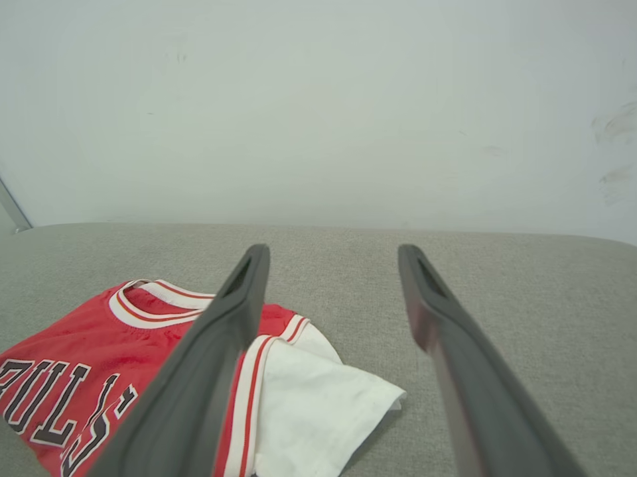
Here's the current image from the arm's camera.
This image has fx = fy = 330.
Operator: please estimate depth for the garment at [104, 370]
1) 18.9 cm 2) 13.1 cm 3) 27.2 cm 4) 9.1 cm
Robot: 3)
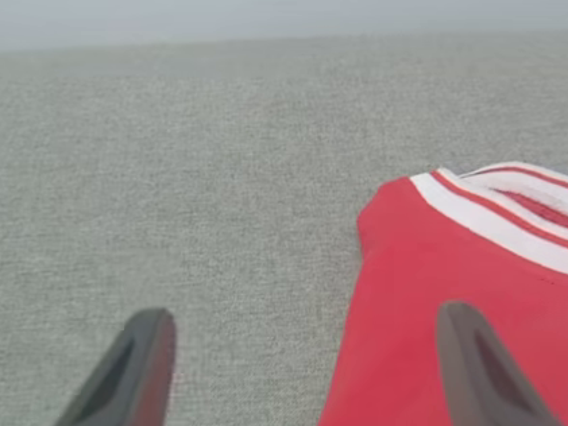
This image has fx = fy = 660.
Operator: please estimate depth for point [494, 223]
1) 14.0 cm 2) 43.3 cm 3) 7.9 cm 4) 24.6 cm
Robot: 4)
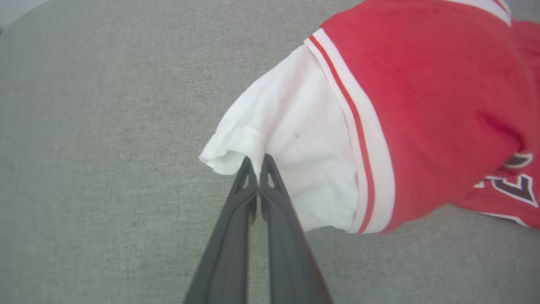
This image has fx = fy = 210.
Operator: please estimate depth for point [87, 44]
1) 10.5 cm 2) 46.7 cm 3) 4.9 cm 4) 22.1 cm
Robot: 4)
